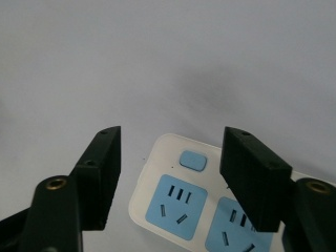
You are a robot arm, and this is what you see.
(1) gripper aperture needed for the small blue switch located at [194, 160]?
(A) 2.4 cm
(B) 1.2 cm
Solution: B
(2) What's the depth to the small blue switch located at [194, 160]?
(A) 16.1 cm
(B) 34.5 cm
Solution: A
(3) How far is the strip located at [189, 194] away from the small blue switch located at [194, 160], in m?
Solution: 0.024 m.
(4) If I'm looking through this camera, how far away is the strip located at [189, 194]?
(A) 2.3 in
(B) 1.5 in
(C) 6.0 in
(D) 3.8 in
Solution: C
